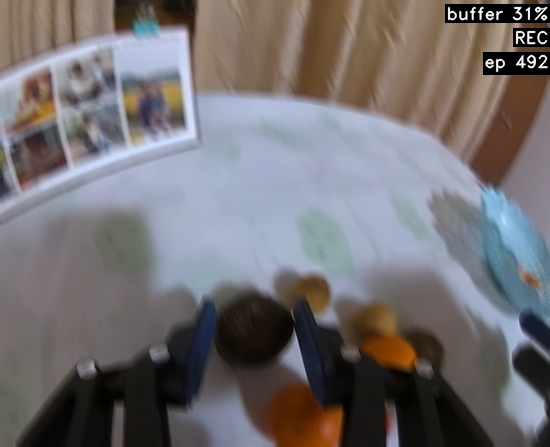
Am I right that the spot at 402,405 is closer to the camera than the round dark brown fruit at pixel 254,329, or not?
Yes.
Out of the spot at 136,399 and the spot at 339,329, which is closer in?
Between the spot at 136,399 and the spot at 339,329, the one more in the foreground is the spot at 136,399.
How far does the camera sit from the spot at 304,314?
The camera is separated from the spot at 304,314 by 0.104 m.
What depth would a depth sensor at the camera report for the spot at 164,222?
The photo places the spot at 164,222 at a depth of 0.181 m.
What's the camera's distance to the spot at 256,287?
Measured from the camera, the spot at 256,287 is 0.158 m away.
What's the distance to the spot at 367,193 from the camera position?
The range from the camera to the spot at 367,193 is 0.262 m.
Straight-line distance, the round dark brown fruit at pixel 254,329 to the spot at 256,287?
The direct distance between the round dark brown fruit at pixel 254,329 and the spot at 256,287 works out to 0.047 m.
